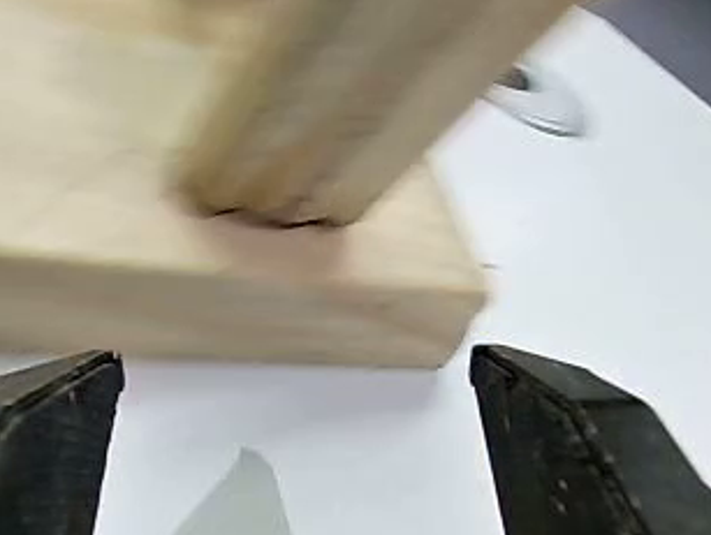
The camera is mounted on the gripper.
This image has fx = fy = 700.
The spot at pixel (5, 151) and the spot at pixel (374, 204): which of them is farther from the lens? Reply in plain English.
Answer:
The more distant is the spot at pixel (374, 204).
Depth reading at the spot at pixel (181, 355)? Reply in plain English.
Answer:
Maybe 0.143 metres.
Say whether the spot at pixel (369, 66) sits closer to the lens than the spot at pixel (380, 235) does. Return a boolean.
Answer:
true
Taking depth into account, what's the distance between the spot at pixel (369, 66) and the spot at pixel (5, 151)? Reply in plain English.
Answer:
~0.068 metres
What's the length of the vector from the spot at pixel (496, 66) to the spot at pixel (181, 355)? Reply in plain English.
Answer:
About 0.081 metres apart.
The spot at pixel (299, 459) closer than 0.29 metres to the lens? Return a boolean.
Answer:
true
